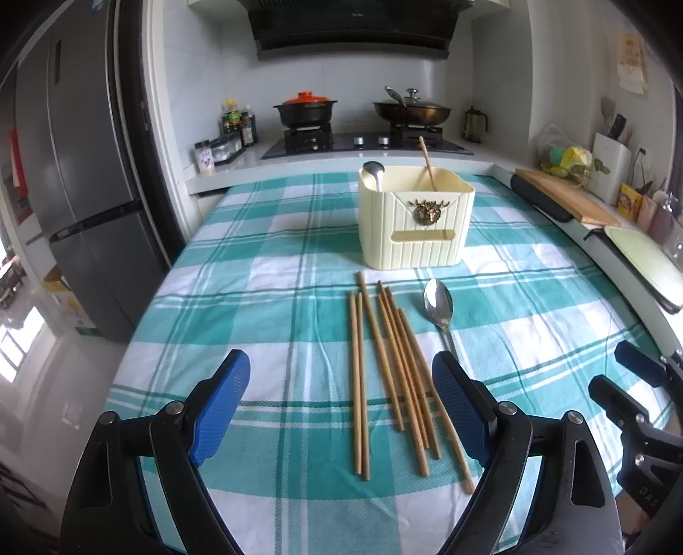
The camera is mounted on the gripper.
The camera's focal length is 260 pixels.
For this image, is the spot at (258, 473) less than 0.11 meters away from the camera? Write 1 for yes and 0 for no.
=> 0
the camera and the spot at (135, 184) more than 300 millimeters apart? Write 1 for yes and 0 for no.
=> 1
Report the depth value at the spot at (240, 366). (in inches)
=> Around 4.1 inches.
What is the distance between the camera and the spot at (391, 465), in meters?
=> Maybe 0.184 meters.
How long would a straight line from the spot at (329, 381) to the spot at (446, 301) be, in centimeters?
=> Best guess: 17.4 centimeters.
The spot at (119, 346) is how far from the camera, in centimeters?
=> Maybe 115.9 centimeters.
